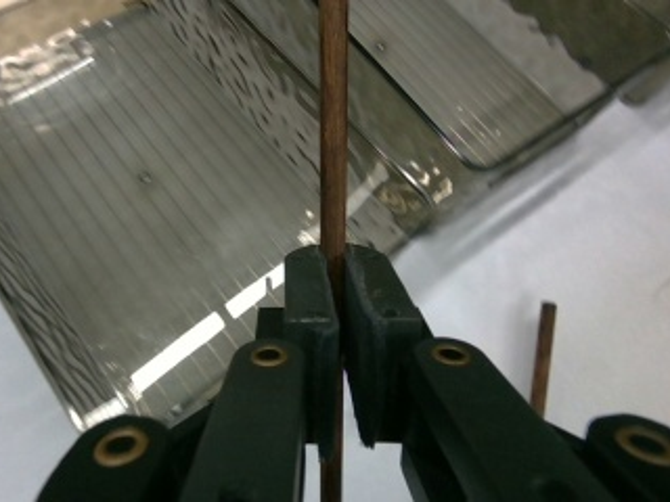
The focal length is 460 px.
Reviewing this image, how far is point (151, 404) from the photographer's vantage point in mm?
209

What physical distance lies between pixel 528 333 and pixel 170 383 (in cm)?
19.1

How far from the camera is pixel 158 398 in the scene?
21.0 cm

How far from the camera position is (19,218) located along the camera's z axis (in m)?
0.232

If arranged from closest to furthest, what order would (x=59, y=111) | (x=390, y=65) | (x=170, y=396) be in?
(x=170, y=396)
(x=59, y=111)
(x=390, y=65)

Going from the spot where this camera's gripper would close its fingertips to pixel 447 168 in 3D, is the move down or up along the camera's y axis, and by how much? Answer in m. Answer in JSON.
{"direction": "up", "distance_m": 0.045}

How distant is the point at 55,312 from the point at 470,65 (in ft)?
0.998

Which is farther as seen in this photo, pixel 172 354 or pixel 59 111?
pixel 59 111

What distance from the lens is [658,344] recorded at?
268mm

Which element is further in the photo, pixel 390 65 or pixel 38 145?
pixel 390 65

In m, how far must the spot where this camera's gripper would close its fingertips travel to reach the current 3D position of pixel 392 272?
0.025

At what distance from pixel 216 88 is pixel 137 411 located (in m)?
0.196

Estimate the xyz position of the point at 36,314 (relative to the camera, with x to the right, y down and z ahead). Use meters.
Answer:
(-0.118, 0.025, 0.170)

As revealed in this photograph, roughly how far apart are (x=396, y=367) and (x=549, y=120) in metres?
0.297

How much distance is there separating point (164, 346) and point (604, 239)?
0.263 meters

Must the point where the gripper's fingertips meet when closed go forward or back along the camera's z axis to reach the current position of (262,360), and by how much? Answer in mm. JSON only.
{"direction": "back", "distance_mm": 44}

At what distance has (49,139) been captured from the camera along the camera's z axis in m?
0.254

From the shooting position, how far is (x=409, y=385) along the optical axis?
7.3 cm

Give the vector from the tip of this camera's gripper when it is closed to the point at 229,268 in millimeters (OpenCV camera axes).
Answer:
(-57, 2, 128)

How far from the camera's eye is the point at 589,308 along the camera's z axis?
27.0cm

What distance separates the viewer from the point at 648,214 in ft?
0.992

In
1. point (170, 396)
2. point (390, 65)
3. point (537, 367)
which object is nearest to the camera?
point (170, 396)

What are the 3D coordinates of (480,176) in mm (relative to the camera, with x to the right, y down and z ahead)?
(63, -32, 204)

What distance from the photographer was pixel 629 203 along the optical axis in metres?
0.303

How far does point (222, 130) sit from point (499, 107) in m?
0.185

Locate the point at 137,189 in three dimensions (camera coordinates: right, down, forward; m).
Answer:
(-0.113, -0.035, 0.251)

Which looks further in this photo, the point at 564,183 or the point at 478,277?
the point at 564,183
